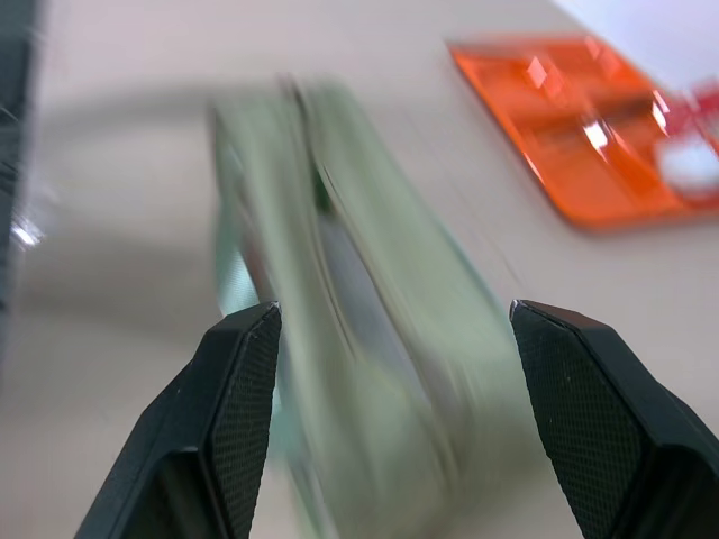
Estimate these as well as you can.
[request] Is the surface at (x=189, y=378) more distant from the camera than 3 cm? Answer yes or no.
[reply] Yes.
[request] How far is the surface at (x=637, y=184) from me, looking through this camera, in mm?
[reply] 442 mm.
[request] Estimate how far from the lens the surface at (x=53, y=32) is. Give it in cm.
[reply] 52.5 cm.
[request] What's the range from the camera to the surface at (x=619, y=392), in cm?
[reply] 6.5 cm.
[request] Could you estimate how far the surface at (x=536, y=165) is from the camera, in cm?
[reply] 43.6 cm.
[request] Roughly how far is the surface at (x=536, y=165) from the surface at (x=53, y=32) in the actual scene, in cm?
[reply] 57.4 cm.
